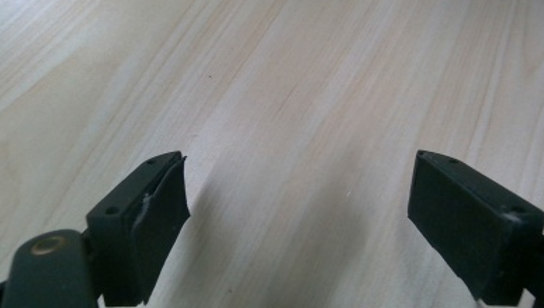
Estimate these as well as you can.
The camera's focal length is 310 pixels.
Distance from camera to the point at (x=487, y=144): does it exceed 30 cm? No
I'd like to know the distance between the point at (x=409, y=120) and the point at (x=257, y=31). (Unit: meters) About 0.081 m.
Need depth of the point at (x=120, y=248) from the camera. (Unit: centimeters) Looks like 6.4 cm.
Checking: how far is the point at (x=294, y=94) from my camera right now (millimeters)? It's about 135 mm away.
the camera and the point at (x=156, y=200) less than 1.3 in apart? No
